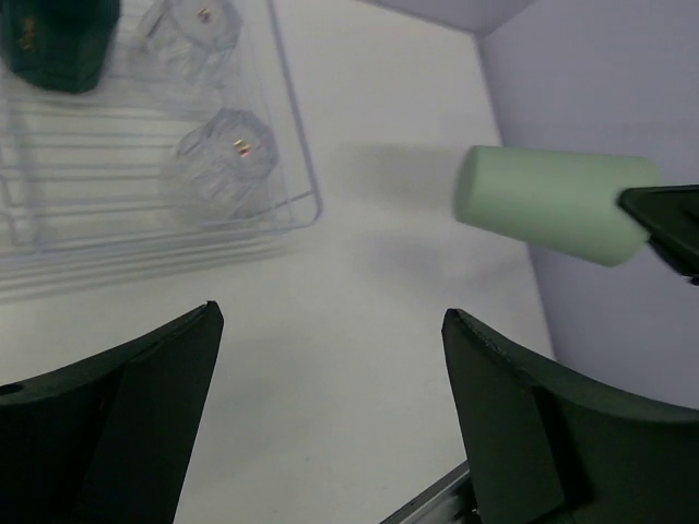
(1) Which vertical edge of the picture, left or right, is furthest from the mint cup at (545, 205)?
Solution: Left
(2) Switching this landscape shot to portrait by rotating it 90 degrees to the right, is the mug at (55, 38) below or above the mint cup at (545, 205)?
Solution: Above
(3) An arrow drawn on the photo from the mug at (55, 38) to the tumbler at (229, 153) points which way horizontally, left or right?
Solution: Right
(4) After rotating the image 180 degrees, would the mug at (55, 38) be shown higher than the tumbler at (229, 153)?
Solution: No
